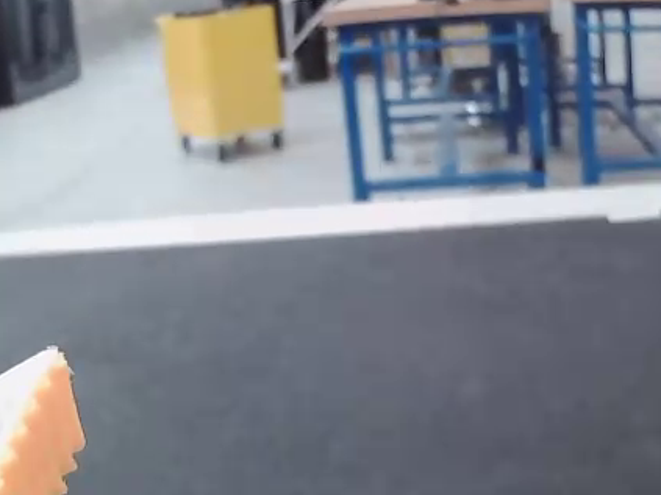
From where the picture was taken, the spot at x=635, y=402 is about 56.6 centimeters away.
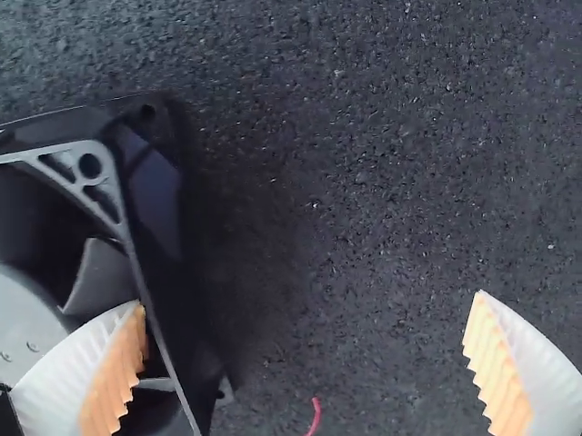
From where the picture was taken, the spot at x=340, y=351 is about 13.1 centimeters away.
